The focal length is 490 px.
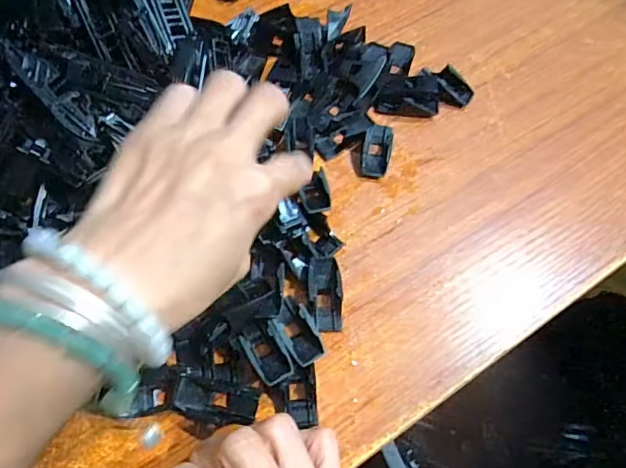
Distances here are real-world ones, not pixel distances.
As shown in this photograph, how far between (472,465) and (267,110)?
0.561 m

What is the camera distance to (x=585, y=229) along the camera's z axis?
306 millimetres

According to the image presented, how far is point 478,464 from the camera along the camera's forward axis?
601 millimetres

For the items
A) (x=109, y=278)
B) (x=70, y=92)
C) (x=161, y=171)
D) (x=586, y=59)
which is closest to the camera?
(x=109, y=278)

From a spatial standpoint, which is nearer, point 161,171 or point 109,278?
point 109,278

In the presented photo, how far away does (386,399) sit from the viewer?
254mm

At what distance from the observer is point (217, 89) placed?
21.4 cm

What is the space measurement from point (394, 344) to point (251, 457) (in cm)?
10.3

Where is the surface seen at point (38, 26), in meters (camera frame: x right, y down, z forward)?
(-0.161, -0.122, 0.285)

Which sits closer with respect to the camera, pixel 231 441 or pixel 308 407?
pixel 231 441

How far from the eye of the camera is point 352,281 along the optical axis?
28.2 cm

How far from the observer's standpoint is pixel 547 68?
367 mm

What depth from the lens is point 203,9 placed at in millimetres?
382

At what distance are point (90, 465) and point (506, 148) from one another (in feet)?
1.013

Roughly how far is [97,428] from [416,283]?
185 millimetres

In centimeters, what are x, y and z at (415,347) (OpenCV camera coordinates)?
(5.6, 6.2, 26.6)

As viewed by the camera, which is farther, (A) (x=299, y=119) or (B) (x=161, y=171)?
(A) (x=299, y=119)

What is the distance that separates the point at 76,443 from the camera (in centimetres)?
23.5

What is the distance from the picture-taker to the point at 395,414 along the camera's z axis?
25.1cm

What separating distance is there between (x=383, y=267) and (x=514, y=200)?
0.100 m

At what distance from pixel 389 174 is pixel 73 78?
0.197 m

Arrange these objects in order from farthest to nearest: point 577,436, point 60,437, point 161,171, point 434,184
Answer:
point 577,436
point 434,184
point 60,437
point 161,171

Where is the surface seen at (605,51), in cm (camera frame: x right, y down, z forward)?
(22.8, -14.3, 37.9)
